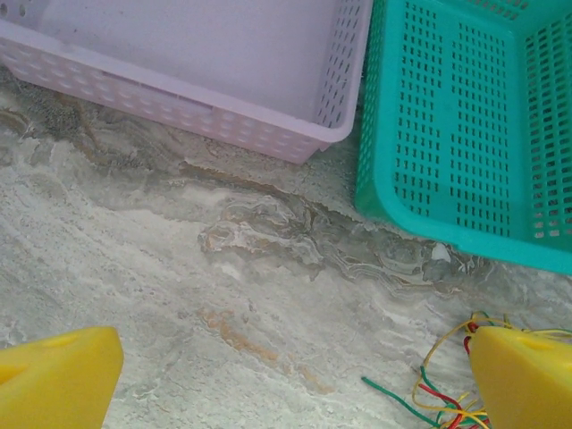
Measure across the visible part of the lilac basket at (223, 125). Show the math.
True size ≈ 25.0 cm
Edges: (27, 81), (359, 81)
Size in the image = 359 − 27 = 332 px
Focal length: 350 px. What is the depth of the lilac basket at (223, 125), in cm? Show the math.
Depth = focal length × true size ÷ size in the image = 350 × 25.0 ÷ 332 = 26.4 cm
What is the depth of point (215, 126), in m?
0.267
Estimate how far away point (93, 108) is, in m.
0.277
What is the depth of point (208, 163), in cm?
29.4
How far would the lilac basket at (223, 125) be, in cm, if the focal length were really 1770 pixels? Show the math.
Depth = focal length × true size ÷ size in the image = 1770 × 25.0 ÷ 332 = 133.3 cm
